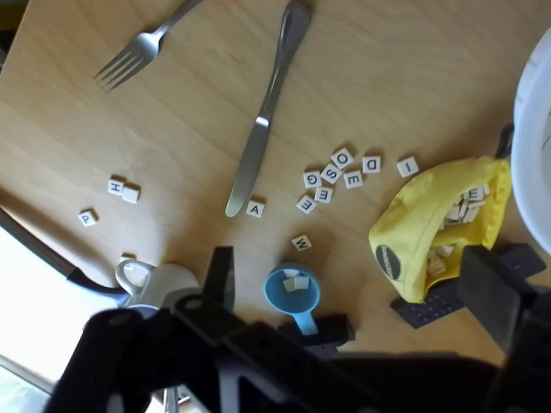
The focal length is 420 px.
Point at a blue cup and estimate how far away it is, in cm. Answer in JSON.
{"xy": [294, 303], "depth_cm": 53.6}
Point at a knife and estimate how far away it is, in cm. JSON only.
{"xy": [297, 16], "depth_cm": 40.0}
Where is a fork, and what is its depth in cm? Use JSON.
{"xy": [138, 53], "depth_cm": 44.3}
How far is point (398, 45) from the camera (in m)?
0.41
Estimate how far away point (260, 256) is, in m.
0.55
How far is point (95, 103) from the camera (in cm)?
48.0
